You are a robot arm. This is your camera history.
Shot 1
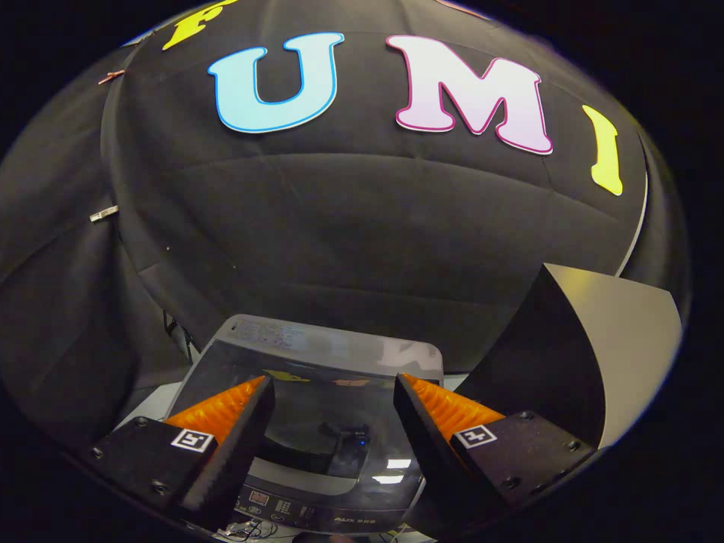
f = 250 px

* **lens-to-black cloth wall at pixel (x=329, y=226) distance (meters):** 0.53
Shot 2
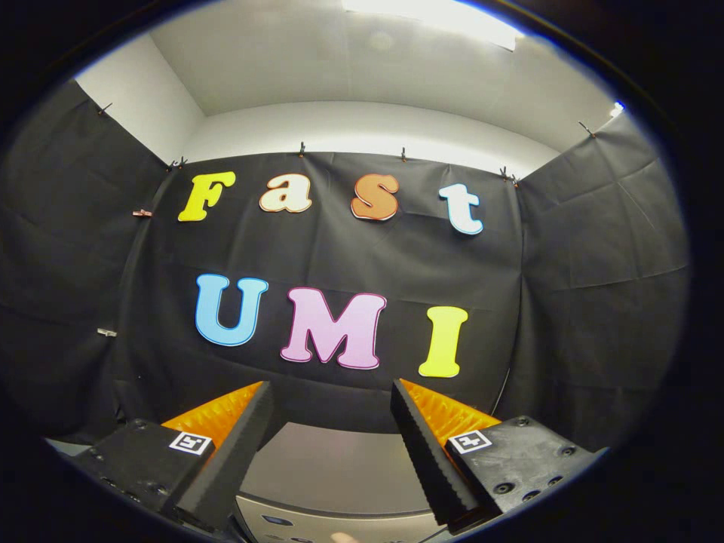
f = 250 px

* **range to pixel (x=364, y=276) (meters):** 0.91
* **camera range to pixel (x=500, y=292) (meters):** 0.92
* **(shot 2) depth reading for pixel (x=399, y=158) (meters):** 1.12
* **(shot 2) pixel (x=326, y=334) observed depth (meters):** 0.83
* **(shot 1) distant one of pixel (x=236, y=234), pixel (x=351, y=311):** pixel (x=351, y=311)
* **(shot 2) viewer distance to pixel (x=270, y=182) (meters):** 1.02
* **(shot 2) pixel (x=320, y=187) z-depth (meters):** 1.03
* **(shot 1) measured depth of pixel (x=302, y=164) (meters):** 0.45
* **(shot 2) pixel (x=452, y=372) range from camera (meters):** 0.80
